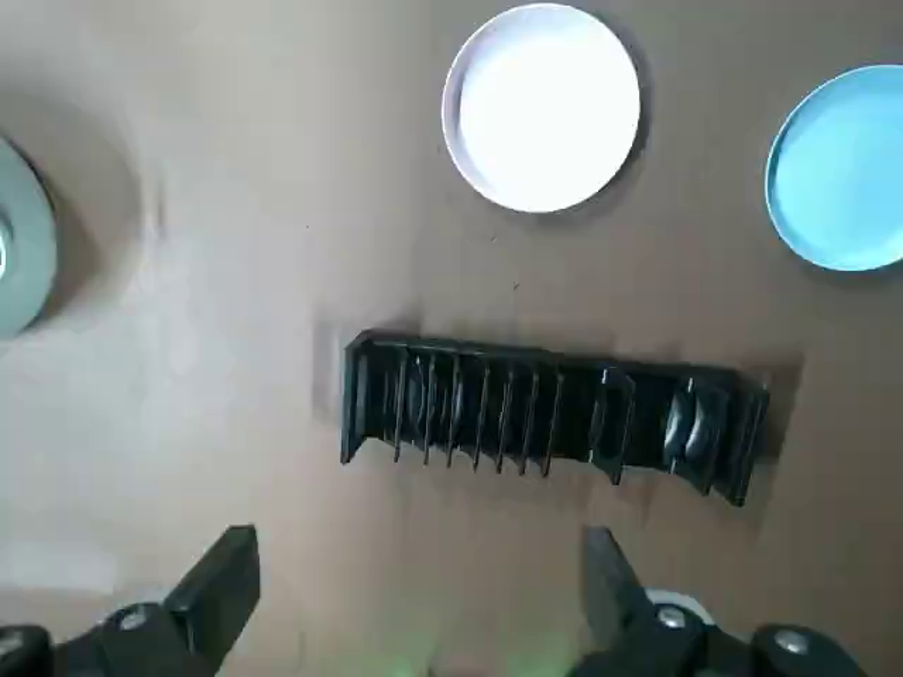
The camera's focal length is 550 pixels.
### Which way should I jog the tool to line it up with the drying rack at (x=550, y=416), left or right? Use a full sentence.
To center on the drying rack at (x=550, y=416), the arm must translate right.

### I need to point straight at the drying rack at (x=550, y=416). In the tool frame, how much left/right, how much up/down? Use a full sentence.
The in-plane displacement from the gripper axis to the drying rack at (x=550, y=416) amounts to 0.107 m to the right and 0.069 m down.

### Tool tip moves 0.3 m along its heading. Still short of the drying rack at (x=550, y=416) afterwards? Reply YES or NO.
YES

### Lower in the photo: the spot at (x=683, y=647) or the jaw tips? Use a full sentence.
In the photo, the spot at (x=683, y=647) appears lower than the jaw tips.

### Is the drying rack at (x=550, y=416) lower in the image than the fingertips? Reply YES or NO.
NO.

